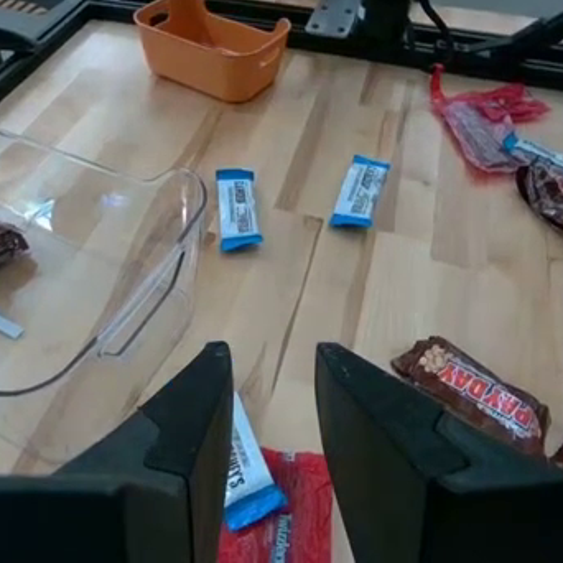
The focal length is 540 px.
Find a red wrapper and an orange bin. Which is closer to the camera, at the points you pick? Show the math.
Red wrapper: pixel (290, 539), depth ≈ 27.6 cm
Orange bin: pixel (209, 51), depth ≈ 51.7 cm
Comparison: 27.6 < 51.7
Closer: red wrapper
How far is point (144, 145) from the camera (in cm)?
50.9
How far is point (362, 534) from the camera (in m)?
0.080
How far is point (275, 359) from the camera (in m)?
0.356
